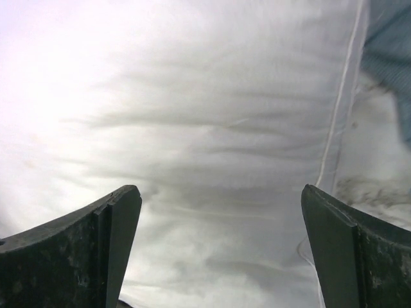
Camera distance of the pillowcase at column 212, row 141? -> Around 6.9 inches.
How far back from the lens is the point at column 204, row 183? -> Depth: 7.1 inches.
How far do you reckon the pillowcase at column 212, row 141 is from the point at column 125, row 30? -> 3.3 inches or so.
